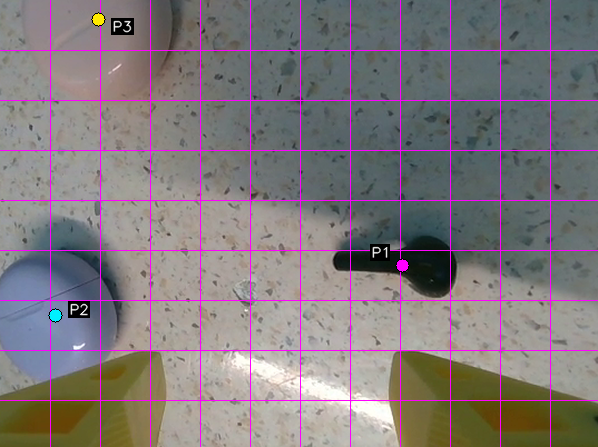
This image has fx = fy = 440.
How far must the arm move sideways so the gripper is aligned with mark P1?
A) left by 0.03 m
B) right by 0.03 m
B
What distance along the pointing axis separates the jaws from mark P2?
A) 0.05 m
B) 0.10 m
A
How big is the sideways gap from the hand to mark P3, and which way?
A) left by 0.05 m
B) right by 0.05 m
A
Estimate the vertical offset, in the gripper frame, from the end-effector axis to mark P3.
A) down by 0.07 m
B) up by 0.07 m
B
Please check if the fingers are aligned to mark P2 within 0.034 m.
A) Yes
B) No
B
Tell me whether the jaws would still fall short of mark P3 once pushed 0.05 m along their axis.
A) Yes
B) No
A
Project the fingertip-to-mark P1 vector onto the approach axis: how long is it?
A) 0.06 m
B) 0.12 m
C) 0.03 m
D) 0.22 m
C
